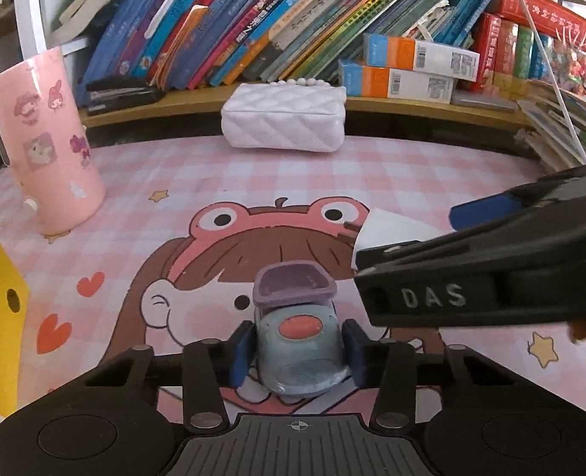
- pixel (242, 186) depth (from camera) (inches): 11.0
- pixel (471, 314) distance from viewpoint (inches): 2.6
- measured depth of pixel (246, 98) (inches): 11.8
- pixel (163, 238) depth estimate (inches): 9.0
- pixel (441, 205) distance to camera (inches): 10.0
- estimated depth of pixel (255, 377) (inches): 5.8
